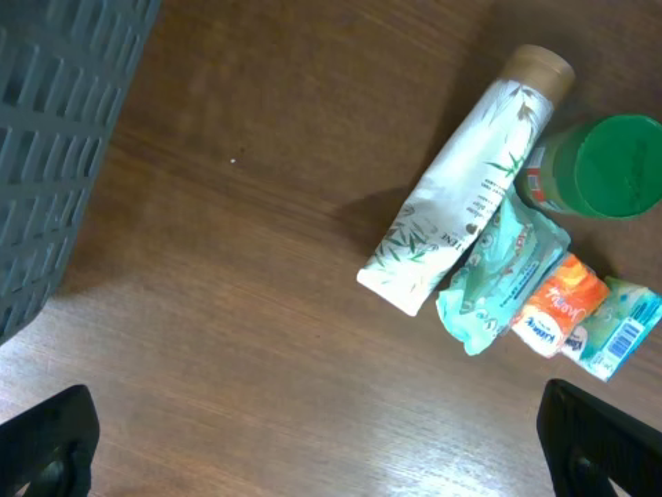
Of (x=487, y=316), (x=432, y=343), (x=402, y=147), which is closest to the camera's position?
(x=487, y=316)

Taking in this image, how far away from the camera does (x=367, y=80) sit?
34.9 cm

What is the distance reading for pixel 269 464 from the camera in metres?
0.39

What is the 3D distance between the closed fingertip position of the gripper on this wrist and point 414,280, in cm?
24.6

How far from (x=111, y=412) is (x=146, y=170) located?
0.21 meters

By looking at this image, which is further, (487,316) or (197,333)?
(197,333)

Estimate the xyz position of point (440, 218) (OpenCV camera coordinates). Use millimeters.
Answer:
(81, -22, 335)

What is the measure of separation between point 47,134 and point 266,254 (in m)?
0.18

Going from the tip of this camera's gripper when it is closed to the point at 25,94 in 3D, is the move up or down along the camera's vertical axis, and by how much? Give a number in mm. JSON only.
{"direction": "up", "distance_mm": 100}

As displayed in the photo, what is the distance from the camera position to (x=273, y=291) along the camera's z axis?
14.57 inches

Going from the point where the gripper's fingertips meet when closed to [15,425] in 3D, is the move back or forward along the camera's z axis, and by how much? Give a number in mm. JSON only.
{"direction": "back", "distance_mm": 23}

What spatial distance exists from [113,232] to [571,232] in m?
0.38

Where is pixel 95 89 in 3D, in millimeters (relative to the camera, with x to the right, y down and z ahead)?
(-140, -95, 262)

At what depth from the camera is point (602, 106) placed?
362 millimetres

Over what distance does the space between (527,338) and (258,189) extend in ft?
0.81

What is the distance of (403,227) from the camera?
1.108 ft

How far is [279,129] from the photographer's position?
0.35 metres

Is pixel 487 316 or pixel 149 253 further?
pixel 149 253

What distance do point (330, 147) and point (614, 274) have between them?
264mm

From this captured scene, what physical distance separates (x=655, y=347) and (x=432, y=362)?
0.20m

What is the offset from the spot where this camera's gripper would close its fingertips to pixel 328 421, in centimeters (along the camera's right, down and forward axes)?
(0.1, 11.7, 29.5)

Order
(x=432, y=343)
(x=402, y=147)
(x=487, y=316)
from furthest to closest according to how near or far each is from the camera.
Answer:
(x=432, y=343) > (x=402, y=147) > (x=487, y=316)

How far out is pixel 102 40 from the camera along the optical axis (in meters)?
0.24

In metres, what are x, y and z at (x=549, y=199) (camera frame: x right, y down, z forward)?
(0.157, -0.035, 0.325)

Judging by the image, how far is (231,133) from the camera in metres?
0.35

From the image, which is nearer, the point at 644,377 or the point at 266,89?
the point at 266,89

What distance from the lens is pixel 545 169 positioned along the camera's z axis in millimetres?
315
